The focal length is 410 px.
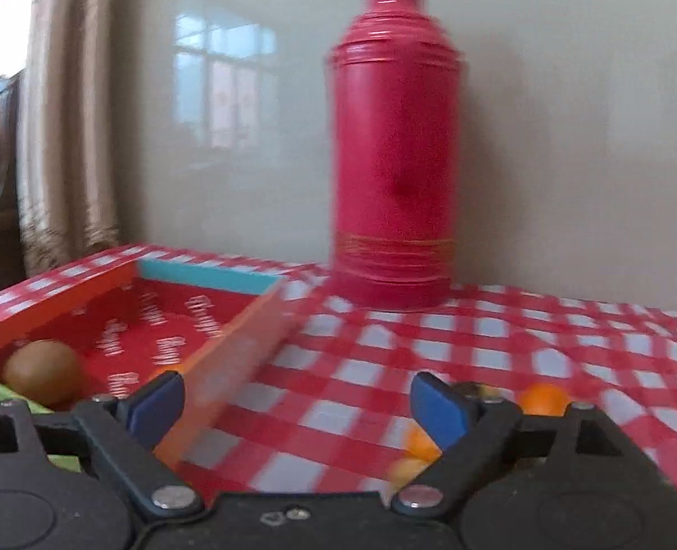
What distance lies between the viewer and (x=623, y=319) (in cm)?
42.0

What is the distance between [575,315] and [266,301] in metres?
0.35

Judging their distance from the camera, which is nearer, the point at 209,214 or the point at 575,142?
the point at 575,142

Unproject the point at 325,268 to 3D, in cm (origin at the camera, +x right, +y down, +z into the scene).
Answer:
(-1.7, -0.8, 56.1)

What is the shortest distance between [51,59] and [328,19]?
484 mm

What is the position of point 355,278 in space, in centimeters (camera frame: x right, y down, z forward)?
(1.8, 0.4, 44.9)

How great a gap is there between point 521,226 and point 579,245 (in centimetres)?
8.6

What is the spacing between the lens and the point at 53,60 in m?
0.54

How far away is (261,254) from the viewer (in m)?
0.65

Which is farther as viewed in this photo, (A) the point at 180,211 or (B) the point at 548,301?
(A) the point at 180,211

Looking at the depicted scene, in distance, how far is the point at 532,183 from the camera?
0.49 metres

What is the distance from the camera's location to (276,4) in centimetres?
53.8

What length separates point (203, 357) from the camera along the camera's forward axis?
227mm

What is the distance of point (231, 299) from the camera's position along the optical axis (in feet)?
1.24

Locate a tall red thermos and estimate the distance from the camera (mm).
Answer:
[394, 150], 383 mm

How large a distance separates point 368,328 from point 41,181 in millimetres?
607

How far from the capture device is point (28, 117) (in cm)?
56.6

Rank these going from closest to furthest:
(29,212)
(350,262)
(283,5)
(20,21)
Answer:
(350,262)
(283,5)
(29,212)
(20,21)
